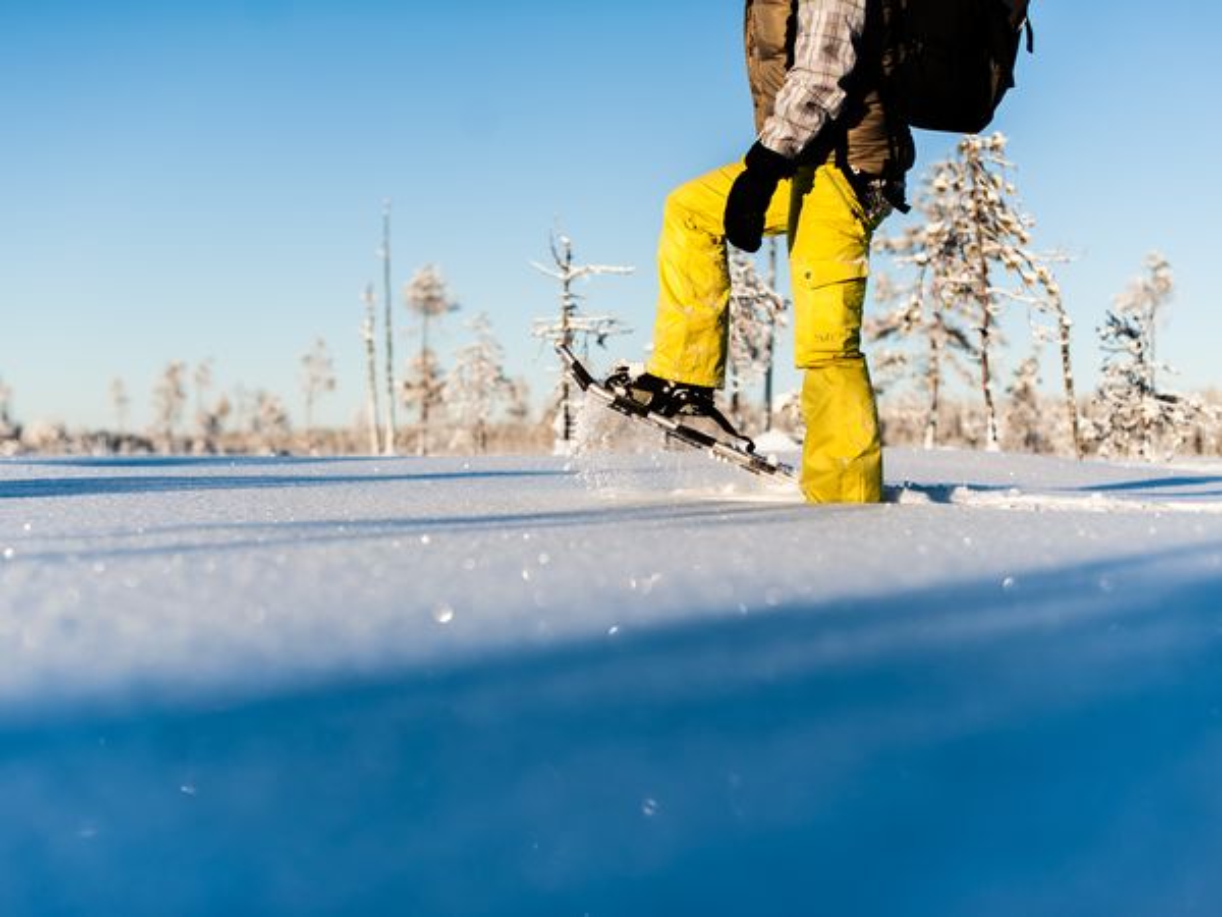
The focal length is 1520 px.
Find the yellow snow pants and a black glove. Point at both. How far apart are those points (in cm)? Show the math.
Yellow snow pants: pixel (815, 314), depth ≈ 377.2 cm
Black glove: pixel (754, 196), depth ≈ 371.9 cm
Offset in the image plane ≈ 32.4 cm
Depth offset = 377.2 − 371.9 = 5.3 cm
Distance = √(offset in the image plane² + depth offset²) = √(32.4² + 5.3²) = 32.8 cm
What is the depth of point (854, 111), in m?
3.771
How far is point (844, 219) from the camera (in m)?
3.784
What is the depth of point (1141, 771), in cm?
187.7
